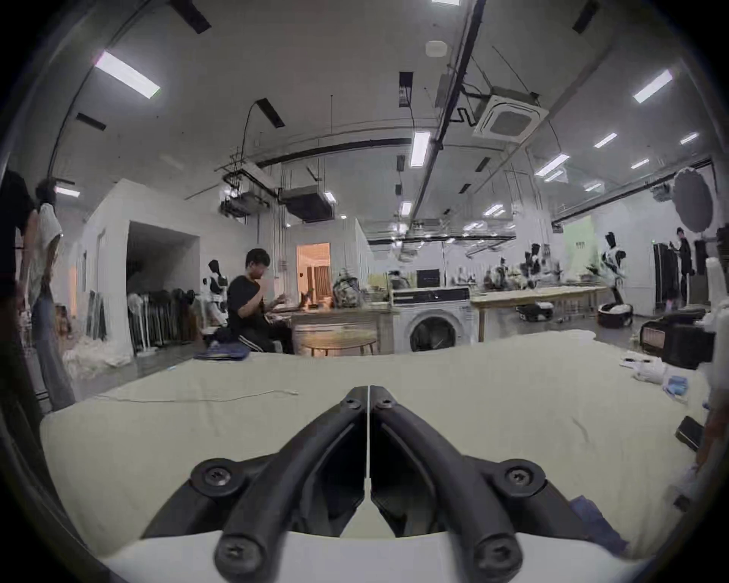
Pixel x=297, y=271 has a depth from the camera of 689cm.
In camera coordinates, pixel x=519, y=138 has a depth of 247cm.
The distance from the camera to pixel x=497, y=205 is 673cm.
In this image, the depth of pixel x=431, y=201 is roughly 868cm.
